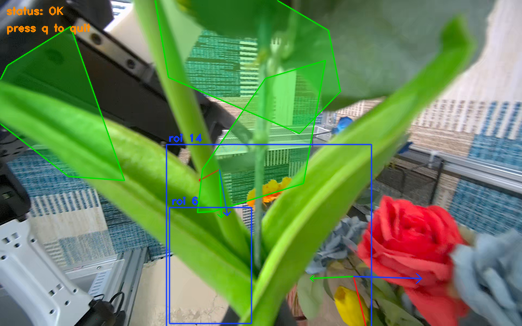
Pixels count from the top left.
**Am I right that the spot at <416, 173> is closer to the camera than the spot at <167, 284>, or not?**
Yes.

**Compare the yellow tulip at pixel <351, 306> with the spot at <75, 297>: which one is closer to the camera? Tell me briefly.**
The yellow tulip at pixel <351, 306>.

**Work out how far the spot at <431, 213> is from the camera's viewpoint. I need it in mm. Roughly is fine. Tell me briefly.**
Around 157 millimeters.

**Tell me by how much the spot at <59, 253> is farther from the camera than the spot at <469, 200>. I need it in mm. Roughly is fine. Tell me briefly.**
The spot at <59, 253> is farther by 183 millimeters.

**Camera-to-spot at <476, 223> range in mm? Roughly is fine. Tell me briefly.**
Close to 403 millimeters.

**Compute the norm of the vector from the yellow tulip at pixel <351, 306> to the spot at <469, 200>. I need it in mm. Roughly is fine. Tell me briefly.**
Best guess: 416 millimeters.

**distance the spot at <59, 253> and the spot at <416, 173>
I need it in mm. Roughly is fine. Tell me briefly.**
Roughly 1079 millimeters in a straight line.

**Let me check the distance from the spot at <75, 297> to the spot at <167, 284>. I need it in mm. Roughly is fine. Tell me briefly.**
I get 260 millimeters.

